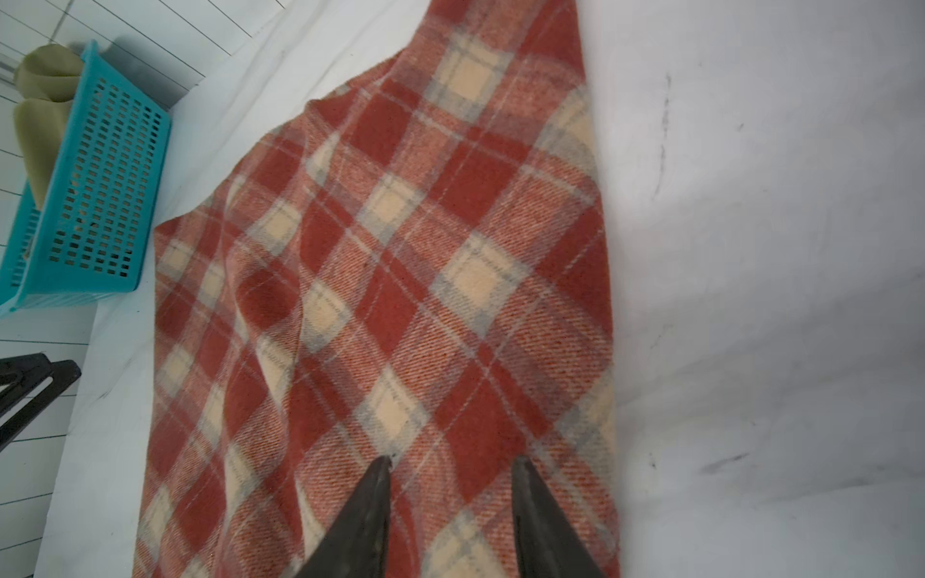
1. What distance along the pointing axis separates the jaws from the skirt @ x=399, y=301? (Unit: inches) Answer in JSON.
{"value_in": 4.4}
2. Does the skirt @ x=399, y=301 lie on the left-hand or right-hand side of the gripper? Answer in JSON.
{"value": "left"}
